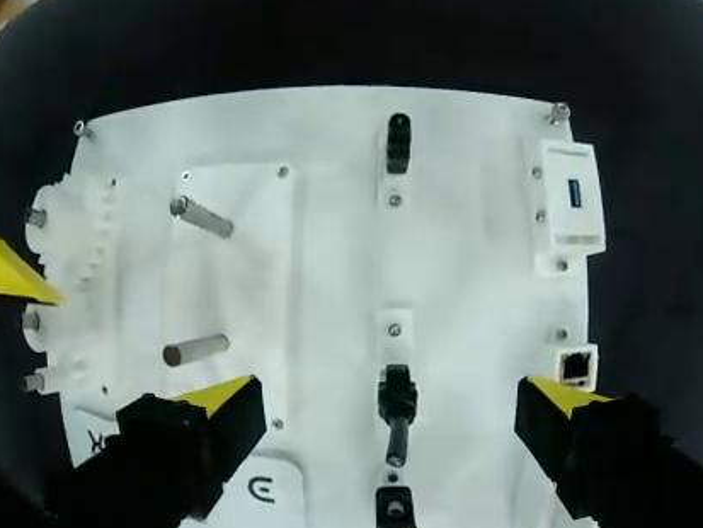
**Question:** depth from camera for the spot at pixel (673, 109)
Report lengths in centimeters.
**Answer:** Approximately 14.6 centimeters

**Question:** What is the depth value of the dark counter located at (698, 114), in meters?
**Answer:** Approximately 0.143 meters

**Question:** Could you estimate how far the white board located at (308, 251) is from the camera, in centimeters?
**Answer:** Approximately 15.1 centimeters

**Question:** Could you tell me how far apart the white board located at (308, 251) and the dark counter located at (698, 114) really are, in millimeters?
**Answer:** Approximately 270 millimeters

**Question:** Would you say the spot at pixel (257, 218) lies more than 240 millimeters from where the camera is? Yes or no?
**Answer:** No

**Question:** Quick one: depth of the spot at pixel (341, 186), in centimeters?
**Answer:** Approximately 15.3 centimeters

